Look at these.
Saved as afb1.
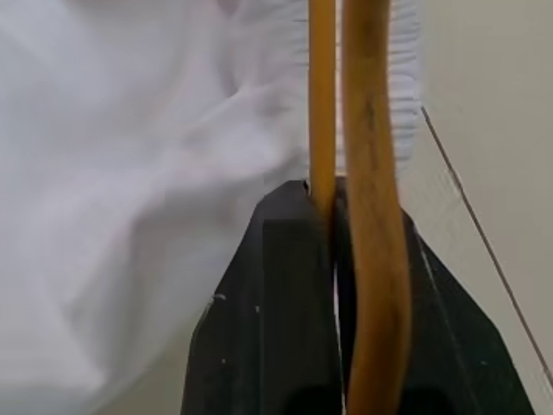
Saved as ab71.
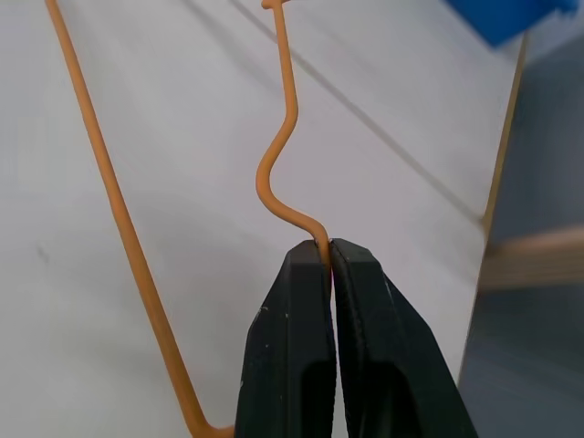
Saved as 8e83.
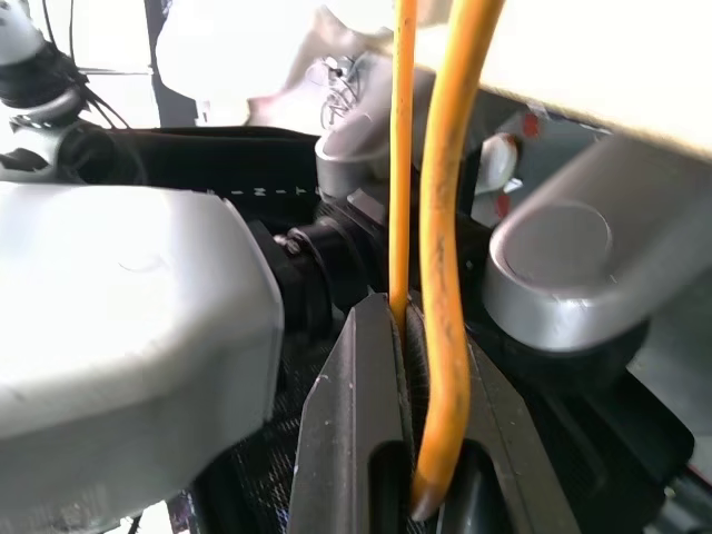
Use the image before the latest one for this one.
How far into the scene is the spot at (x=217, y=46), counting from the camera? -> About 8.7 inches
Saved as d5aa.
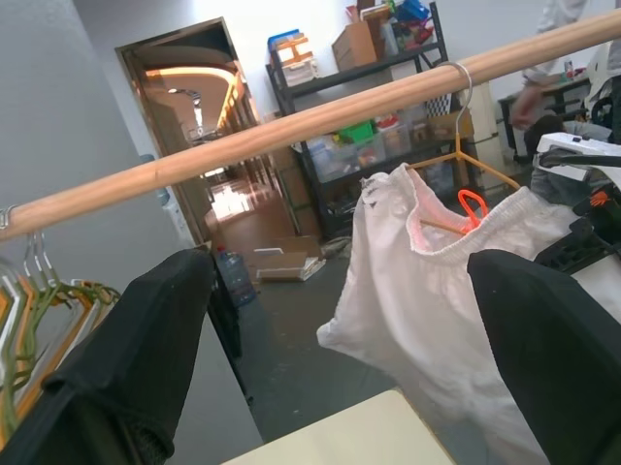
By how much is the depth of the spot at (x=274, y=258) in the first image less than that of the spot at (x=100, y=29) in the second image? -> 4.4 inches
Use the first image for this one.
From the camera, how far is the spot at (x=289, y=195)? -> About 3.3 inches
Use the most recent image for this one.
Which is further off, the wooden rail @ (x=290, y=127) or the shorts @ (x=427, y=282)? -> The shorts
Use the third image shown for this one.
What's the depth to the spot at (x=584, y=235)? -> About 9.2 inches
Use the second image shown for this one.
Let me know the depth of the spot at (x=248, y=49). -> About 9.1 inches
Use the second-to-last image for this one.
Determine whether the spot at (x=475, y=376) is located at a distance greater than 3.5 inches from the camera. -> Nope
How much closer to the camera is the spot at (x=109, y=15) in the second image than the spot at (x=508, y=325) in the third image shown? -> 2.5 inches
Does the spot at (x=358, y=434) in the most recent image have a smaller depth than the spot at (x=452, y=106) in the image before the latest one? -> Nope
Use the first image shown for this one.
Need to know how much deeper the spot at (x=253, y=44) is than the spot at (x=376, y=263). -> About 2.0 inches
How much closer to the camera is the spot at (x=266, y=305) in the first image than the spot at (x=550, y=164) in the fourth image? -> 9.1 inches
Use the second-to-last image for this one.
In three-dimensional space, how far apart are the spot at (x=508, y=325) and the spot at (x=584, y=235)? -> About 2.5 inches
